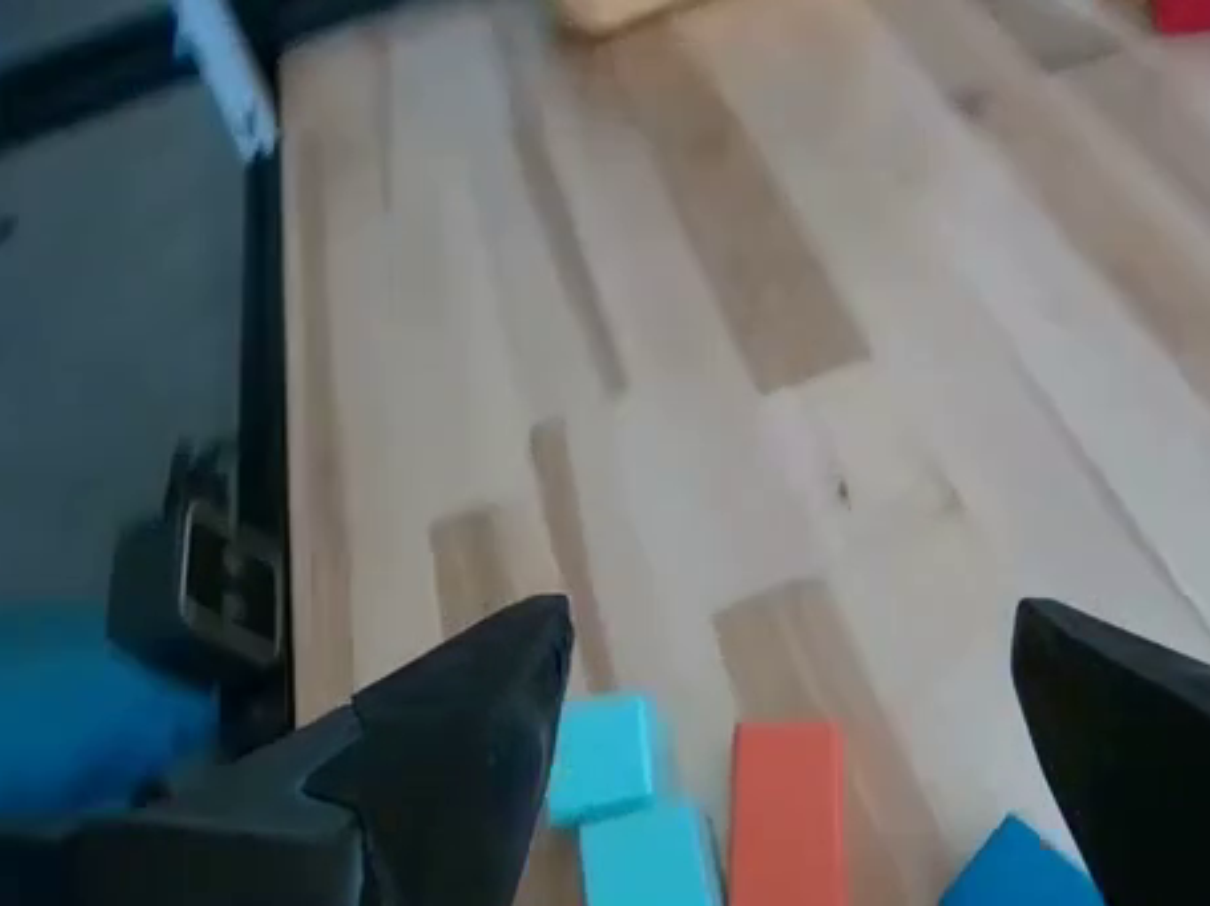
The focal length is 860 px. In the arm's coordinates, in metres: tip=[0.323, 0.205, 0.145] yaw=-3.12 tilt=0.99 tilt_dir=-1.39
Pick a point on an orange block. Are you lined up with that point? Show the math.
Orange block: at (785, 806)
Going straight down, the gripper lands at: (883, 866)
Gap right in the picture ≈ -0.023 m
Gap up in the picture ≈ 0.012 m
Picture right, in the arm's axes = (cos(yaw), sin(yaw)) = (cos(-3.12), sin(-3.12)) = (-1.000, -0.022)
Picture up, in the arm's axes = (-sin(yaw), cos(yaw)) = (0.022, -1.000)
Move = gap right * picture right + gap up * picture up = -0.023 * (-1.000, -0.022) + 0.012 * (0.022, -1.000) = (0.023, -0.011) m
Goal = tip + move = (0.323, 0.205) + (0.023, -0.011) = (0.346, 0.194) m
Distance to move = sqrt(0.023^2 + (-0.011)^2) = 0.025 m
Lined up (within 0.02 m)? 0.025 >= 0.02, so no
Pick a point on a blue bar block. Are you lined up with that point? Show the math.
Blue bar block: at (1022, 902)
Going straight down, the gripper lands at: (883, 866)
Gap right in the picture ≈ 0.033 m
Gap up in the picture ≈ -0.012 m
Picture right, in the arm's axes = (cos(yaw), sin(yaw)) = (cos(-3.12), sin(-3.12)) = (-1.000, -0.022)
Picture up, in the arm's axes = (-sin(yaw), cos(yaw)) = (0.022, -1.000)
Move = gap right * picture right + gap up * picture up = 0.033 * (-1.000, -0.022) + (-0.012) * (0.022, -1.000) = (-0.033, 0.011) m
Goal = tip + move = (0.323, 0.205) + (-0.033, 0.011) = (0.290, 0.216) m
Distance to move = sqrt((-0.033)^2 + 0.011^2) = 0.035 m
Lined up (within 0.02 m)? 0.035 >= 0.02, so no
